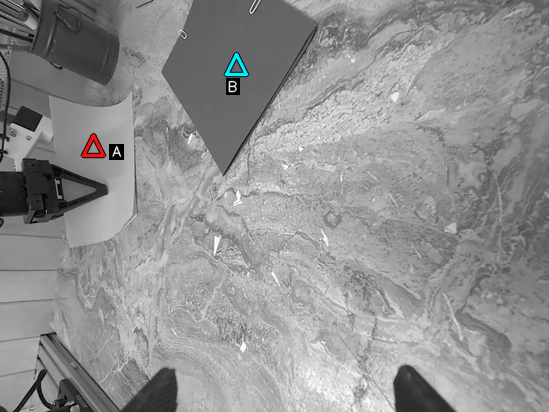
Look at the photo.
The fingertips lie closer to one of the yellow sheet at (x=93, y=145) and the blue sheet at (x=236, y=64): the blue sheet.
